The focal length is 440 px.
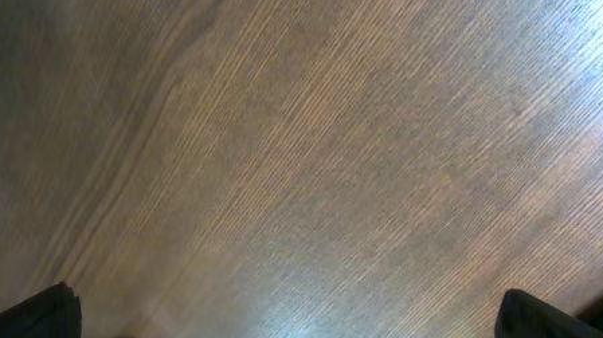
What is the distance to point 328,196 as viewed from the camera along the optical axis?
296 millimetres

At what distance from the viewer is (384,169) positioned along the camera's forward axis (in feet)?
0.928

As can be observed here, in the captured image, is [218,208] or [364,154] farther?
[218,208]

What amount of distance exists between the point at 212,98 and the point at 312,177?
8.3cm

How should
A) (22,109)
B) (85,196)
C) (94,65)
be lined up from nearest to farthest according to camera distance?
(94,65) → (22,109) → (85,196)

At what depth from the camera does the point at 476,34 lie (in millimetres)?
242

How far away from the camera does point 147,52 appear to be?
0.271 metres

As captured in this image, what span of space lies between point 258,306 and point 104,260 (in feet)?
0.426

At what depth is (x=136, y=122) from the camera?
293 mm

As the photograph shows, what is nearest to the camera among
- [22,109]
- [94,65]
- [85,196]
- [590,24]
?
[590,24]

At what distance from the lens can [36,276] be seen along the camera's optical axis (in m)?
0.366

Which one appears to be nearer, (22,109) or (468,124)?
(468,124)

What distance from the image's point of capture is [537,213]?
0.923 feet

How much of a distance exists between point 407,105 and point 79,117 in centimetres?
22.1

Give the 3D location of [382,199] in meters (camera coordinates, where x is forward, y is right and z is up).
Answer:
(0.292, 0.053, -0.020)

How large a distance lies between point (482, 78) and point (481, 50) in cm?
1.6

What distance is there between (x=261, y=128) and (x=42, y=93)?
157 millimetres

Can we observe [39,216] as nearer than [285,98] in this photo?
No

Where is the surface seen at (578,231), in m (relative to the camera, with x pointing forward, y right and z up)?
(0.283, 0.176, -0.039)

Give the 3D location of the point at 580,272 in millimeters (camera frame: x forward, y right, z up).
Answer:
(295, 184, -68)

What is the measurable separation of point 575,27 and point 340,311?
9.47 inches

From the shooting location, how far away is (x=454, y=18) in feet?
0.787

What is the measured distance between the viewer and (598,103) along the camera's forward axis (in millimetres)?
249
